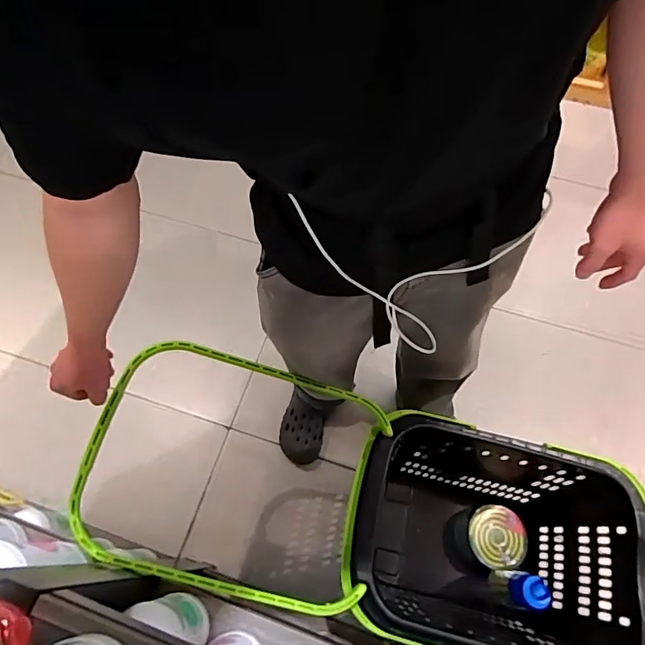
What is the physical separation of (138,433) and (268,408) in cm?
37.4

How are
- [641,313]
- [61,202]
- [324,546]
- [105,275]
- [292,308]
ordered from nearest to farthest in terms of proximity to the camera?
1. [61,202]
2. [105,275]
3. [292,308]
4. [324,546]
5. [641,313]

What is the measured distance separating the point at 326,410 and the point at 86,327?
82.4 centimetres

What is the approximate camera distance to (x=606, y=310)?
1569 millimetres

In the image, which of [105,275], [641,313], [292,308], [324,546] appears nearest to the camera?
[105,275]

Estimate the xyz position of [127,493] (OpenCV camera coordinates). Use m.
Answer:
(-0.522, 0.455, 1.285)

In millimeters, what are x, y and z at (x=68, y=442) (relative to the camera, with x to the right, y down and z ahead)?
(-736, 348, 1387)

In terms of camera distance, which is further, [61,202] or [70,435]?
[70,435]

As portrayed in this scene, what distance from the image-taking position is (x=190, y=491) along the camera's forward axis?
1.302m

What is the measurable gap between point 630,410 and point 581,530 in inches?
23.21

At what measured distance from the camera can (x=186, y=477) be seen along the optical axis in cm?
132.0

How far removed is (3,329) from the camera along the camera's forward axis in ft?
4.712

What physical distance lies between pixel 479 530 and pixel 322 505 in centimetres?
39.2

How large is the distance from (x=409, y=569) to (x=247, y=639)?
552mm

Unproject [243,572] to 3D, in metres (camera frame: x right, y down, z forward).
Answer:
(-0.196, 0.614, 1.193)

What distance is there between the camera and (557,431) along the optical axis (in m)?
1.444

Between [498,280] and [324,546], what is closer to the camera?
[498,280]

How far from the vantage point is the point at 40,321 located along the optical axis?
4.907 ft

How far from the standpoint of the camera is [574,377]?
1507mm

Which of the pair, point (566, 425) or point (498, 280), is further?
point (566, 425)

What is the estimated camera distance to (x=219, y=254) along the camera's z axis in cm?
170.2

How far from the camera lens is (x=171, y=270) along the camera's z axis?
1.591 m

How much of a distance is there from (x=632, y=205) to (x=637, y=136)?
70 mm
